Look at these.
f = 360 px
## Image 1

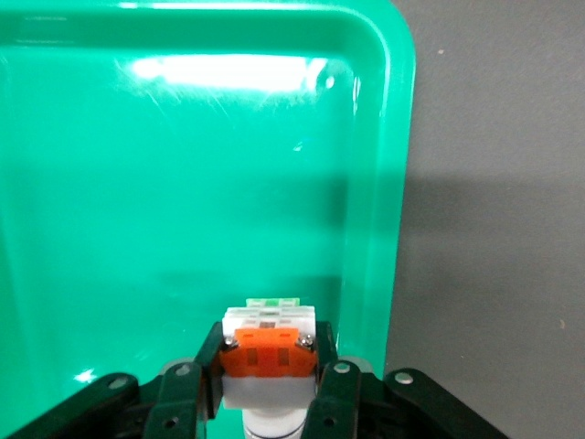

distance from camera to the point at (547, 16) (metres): 0.172
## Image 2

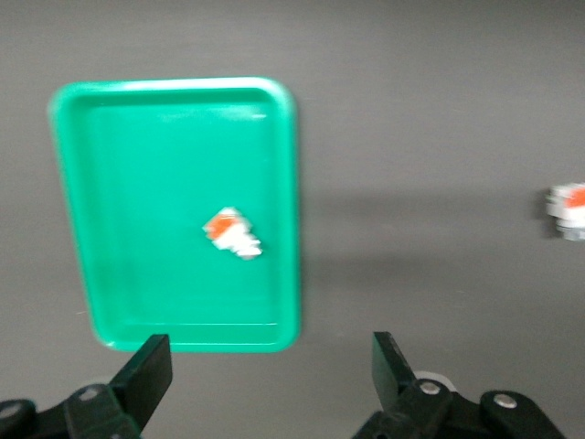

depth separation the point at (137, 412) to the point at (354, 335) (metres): 0.355
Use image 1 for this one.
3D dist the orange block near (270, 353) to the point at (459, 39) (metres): 0.175
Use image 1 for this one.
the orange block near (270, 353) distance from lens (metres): 0.132
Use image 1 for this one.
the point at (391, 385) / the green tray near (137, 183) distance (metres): 0.175
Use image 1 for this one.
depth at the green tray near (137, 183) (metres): 0.208
